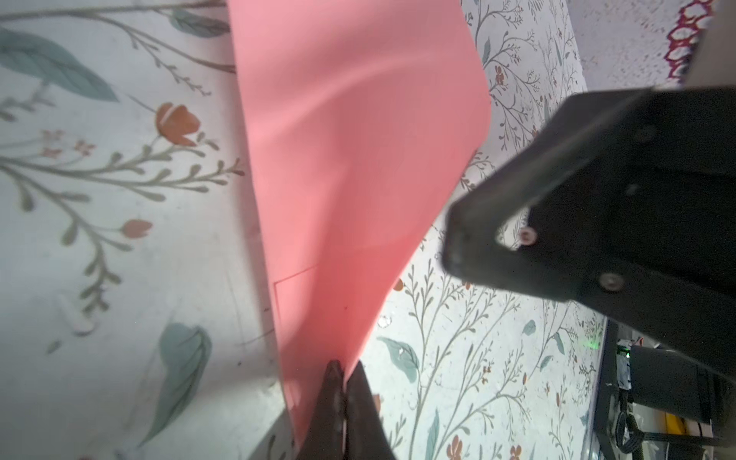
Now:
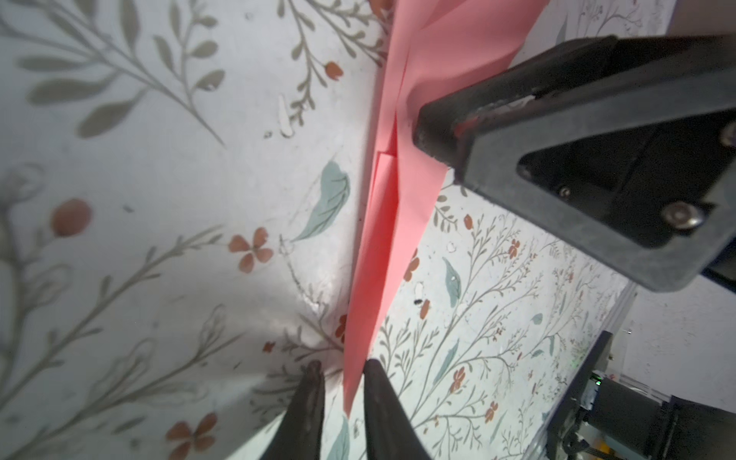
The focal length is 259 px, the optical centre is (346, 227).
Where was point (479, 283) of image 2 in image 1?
[438, 335]
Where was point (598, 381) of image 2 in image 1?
[627, 353]
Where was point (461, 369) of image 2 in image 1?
[454, 439]
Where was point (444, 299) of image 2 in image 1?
[398, 380]
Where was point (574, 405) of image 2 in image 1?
[613, 389]
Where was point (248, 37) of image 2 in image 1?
out of view
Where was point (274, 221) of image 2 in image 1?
[100, 439]
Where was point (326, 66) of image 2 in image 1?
[122, 228]
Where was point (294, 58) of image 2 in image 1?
[69, 242]
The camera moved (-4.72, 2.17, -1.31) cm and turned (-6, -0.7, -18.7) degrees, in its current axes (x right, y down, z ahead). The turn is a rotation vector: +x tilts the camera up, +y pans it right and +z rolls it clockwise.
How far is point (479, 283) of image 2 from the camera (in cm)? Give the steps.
Same point in image 1: (438, 335)
Lens distortion: small
Corrected for the turn = (438, 335) rotated by (6, 0.7, 18.7) degrees = (404, 328)
Parallax in x = 404 - 479 = -75 px
Pixels from centre = 404 - 346 = 58 px
Depth = (focal length · move right - pixels from centre · move ahead) / parallax = (259 · (-4.72) - 58 · (-1.31)) / (-75) = (-1222.48 - (-75.98)) / (-75) = -1146.5 / (-75) = 15.3 cm
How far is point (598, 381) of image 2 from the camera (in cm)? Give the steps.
Same point in image 1: (627, 353)
Lens distortion: small, but non-square pixels can throw off triangulation
Depth by eye ≈ 33.7 cm
